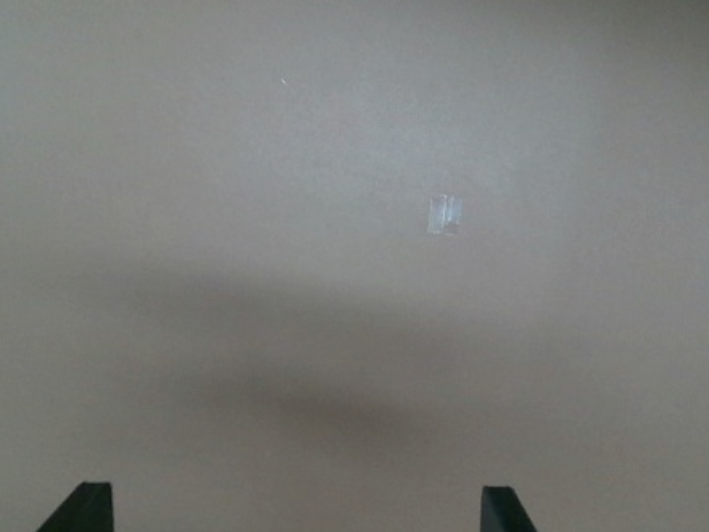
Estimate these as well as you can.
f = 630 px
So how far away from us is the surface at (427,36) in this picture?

0.480 meters

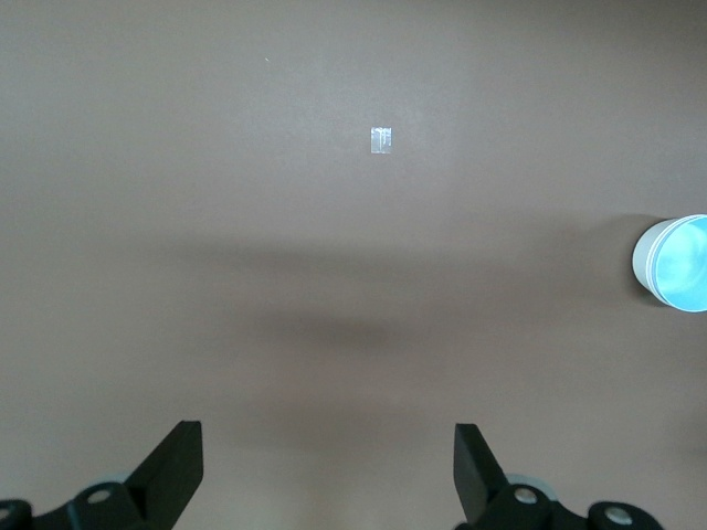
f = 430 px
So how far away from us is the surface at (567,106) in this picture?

0.523 meters

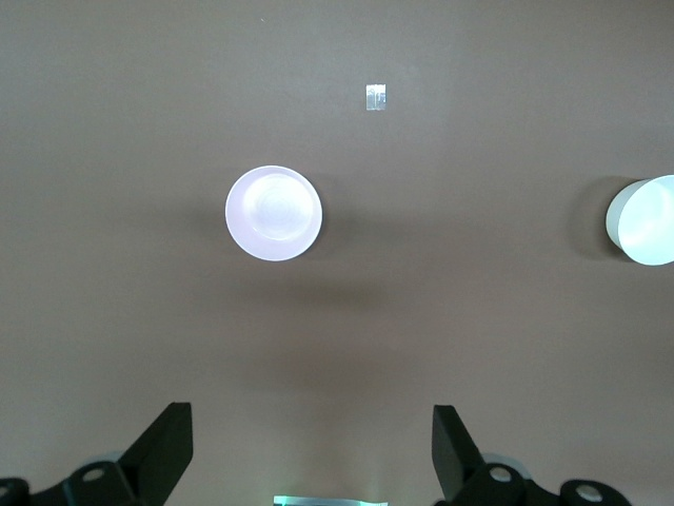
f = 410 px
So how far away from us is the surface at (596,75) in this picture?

0.512 meters

